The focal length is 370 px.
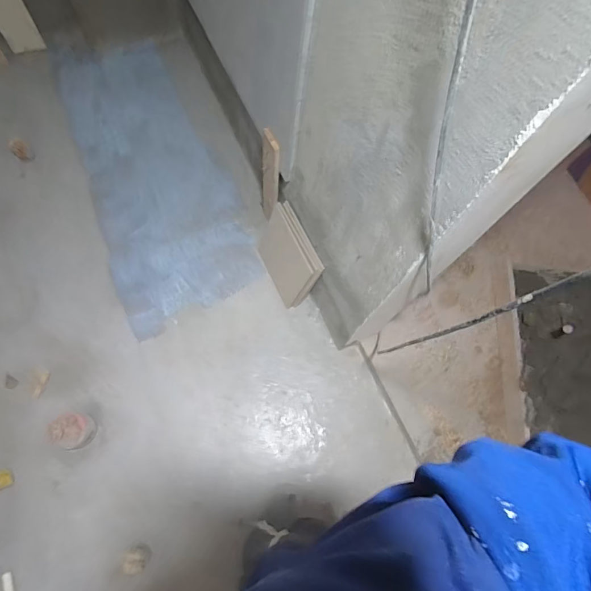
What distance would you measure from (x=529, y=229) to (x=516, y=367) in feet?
2.282

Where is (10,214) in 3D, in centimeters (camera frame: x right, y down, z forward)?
(-120.2, -34.2, 155.1)

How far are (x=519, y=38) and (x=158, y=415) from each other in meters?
1.394

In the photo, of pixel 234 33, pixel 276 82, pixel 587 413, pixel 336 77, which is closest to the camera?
pixel 336 77

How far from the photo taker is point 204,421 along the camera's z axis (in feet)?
4.425

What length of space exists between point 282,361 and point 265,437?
0.288 meters

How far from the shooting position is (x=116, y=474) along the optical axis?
49.63 inches

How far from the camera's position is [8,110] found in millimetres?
1870

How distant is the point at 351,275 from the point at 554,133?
0.655m

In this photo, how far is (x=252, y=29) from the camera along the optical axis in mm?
1025

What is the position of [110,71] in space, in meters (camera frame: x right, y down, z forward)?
(-0.954, -1.153, 1.896)

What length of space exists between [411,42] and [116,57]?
1.915 m

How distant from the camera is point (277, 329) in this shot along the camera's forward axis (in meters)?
1.475

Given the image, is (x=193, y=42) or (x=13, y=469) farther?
(x=193, y=42)

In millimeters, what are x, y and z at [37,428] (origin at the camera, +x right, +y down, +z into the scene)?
(-903, 465, 1288)

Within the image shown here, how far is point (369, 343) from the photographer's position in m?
1.423

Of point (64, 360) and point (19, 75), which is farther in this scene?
point (19, 75)

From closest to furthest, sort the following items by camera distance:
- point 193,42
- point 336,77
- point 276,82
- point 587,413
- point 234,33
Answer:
point 336,77, point 276,82, point 234,33, point 587,413, point 193,42

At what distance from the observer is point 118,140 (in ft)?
5.726

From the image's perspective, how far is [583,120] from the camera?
0.467 meters

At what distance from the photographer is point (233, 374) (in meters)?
1.400

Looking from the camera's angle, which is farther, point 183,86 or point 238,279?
point 183,86

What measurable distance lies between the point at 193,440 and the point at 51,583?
0.550 metres
